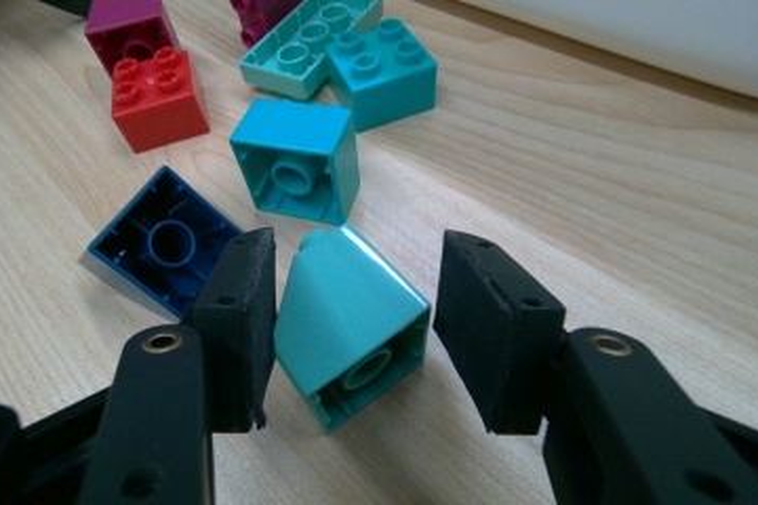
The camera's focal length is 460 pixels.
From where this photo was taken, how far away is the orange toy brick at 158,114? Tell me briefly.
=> The z-distance from the camera to the orange toy brick at 158,114 is 7 inches.
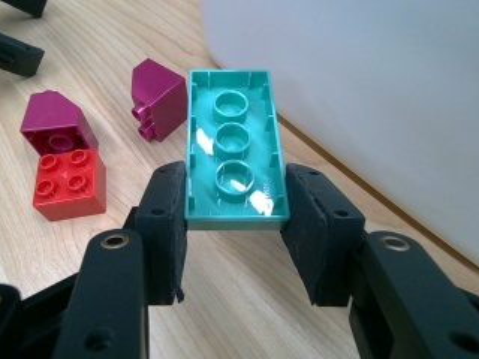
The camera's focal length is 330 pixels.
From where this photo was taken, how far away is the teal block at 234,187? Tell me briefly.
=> The z-distance from the camera to the teal block at 234,187 is 4 inches.
